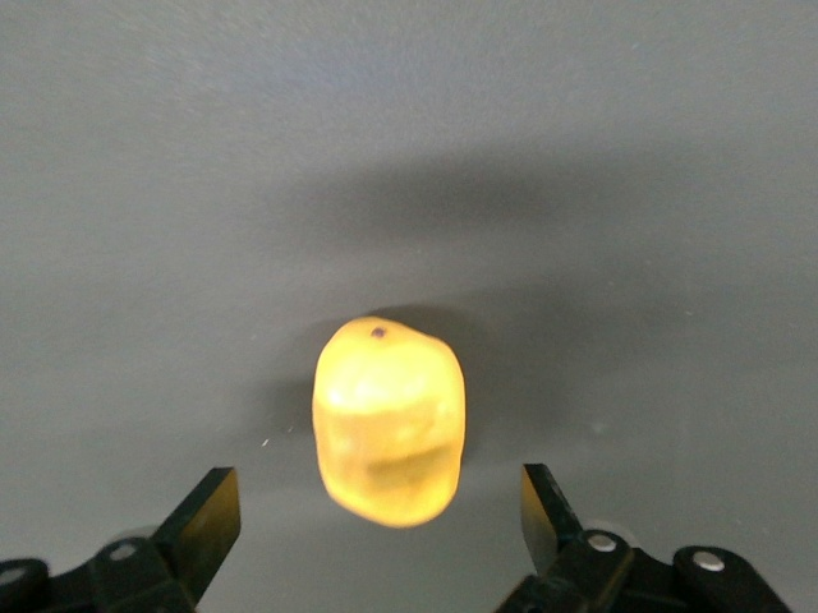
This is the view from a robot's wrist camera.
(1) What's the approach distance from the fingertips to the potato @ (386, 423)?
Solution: 1.8cm
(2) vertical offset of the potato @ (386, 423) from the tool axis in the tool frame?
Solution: up 2.0cm
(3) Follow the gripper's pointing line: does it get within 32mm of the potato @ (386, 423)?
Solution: yes
